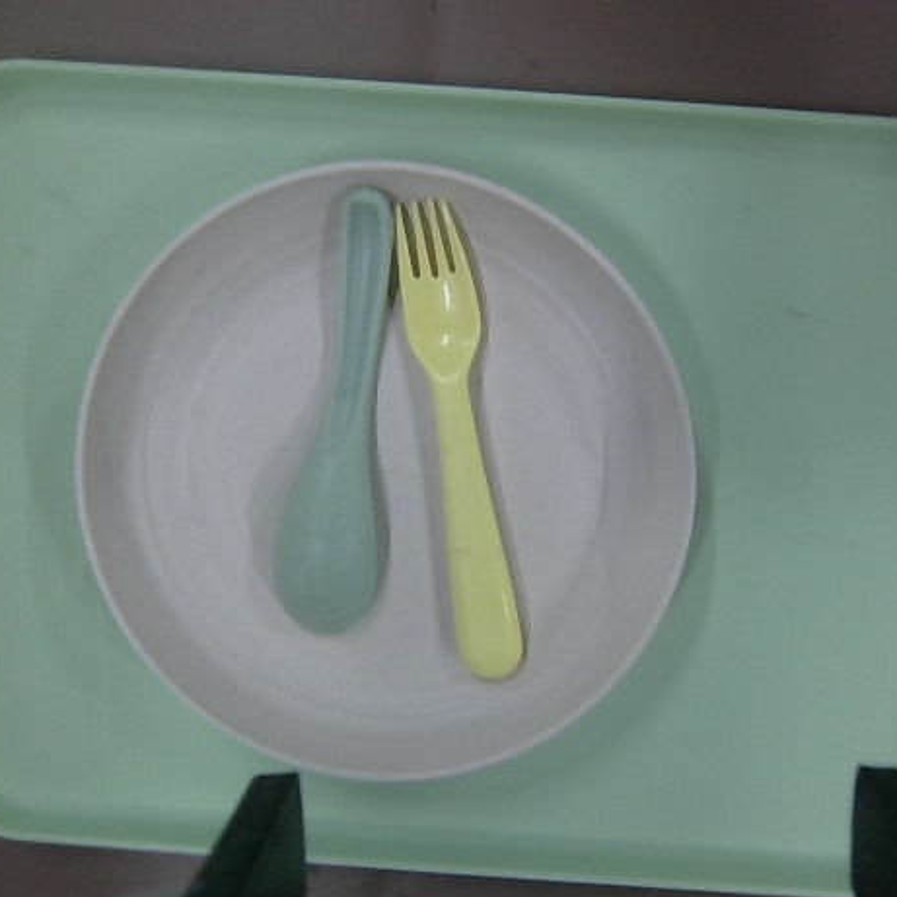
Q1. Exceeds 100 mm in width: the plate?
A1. yes

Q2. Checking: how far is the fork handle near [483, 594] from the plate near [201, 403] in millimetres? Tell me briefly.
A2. The straight-line distance between the fork handle near [483, 594] and the plate near [201, 403] is 118 mm.

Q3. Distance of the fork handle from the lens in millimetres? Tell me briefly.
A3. Seen from the camera, the fork handle lies at a depth of 310 mm.

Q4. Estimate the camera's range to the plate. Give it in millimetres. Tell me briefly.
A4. In this image, the depth of the plate is roughly 311 mm.

